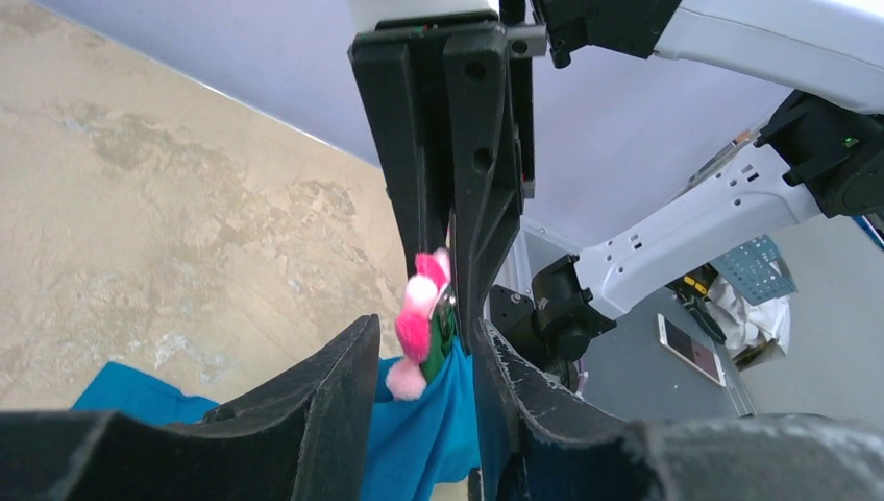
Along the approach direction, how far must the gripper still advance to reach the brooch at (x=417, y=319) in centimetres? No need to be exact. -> about 1 centimeter
